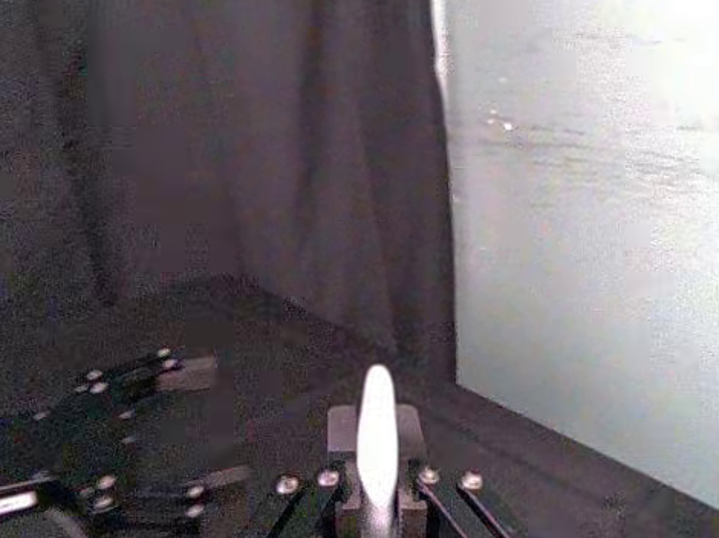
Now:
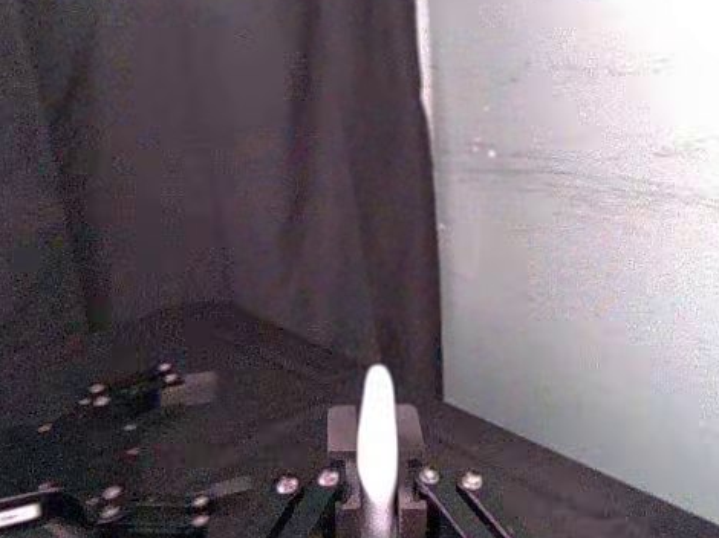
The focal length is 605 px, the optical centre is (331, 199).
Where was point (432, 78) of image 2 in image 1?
[446, 48]
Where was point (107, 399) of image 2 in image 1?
[105, 386]
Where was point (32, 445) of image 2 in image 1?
[28, 433]
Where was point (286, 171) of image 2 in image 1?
[297, 145]
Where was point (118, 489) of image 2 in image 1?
[112, 479]
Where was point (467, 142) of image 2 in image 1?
[482, 114]
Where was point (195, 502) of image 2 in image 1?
[190, 492]
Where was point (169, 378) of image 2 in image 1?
[167, 363]
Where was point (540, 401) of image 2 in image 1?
[555, 379]
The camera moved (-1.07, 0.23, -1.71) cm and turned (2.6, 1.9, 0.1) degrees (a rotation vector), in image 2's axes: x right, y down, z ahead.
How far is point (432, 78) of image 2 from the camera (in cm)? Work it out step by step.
In image 1: (446, 48)
Lens distortion: small
Without the rotation = (446, 48) rotated by (-2.6, -1.9, -0.1) degrees = (424, 77)
Shift in x = 424 - 432 = -8 px, too small to triangulate
Estimated depth ≈ 85.9 cm
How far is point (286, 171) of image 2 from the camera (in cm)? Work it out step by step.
In image 1: (297, 145)
Lens distortion: small
Without the rotation = (297, 145) rotated by (-2.6, -1.9, -0.1) degrees = (277, 173)
Shift in x = 277 - 286 = -9 px, too small to triangulate
Estimated depth ≈ 84.2 cm
